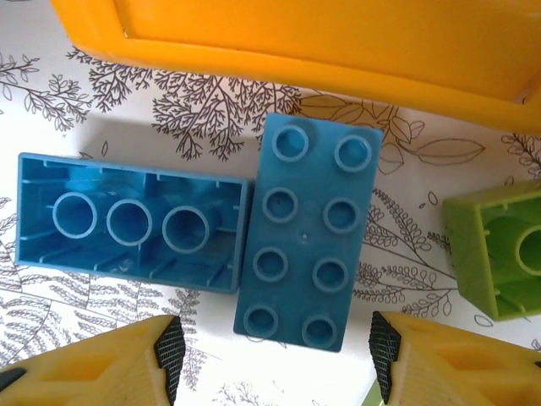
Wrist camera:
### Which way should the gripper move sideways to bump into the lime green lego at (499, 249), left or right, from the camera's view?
Right

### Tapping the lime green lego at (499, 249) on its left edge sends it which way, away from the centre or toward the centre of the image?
Away from the centre

